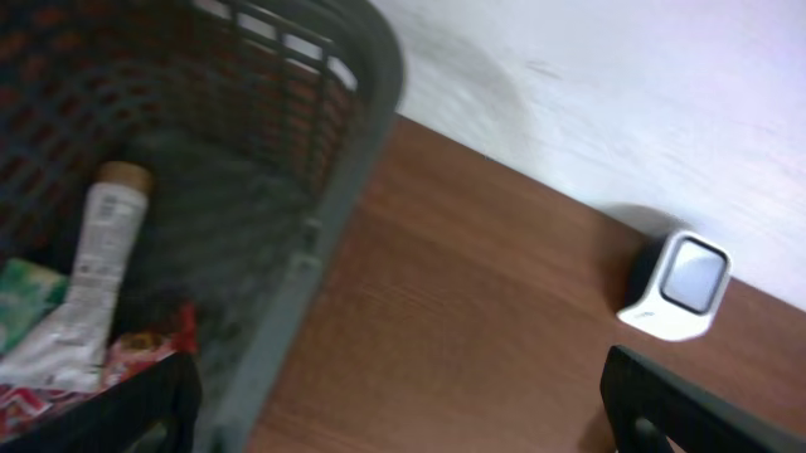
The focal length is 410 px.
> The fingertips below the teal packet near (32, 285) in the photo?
yes
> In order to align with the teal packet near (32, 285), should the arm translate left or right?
left
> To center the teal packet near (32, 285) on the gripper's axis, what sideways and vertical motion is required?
left by 32.0cm and down by 12.5cm
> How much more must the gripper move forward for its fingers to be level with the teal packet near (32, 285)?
approx. 21.9cm
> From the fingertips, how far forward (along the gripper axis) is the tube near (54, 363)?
approx. 18.3cm
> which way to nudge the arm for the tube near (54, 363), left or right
left
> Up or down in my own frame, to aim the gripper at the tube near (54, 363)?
down
